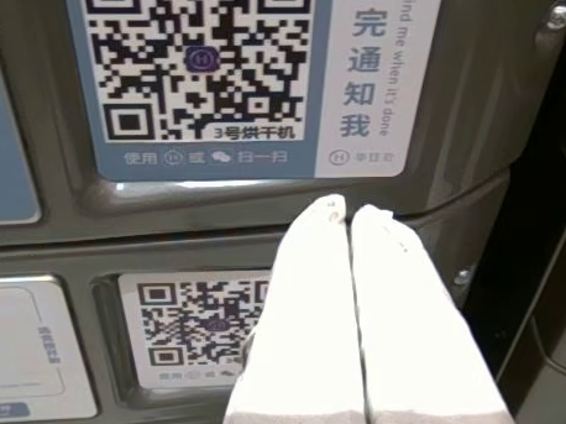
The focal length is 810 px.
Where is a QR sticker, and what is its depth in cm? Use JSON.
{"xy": [199, 24], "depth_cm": 21.8}
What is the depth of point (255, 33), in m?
0.221
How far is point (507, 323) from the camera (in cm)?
42.9
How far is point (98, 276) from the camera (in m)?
0.294
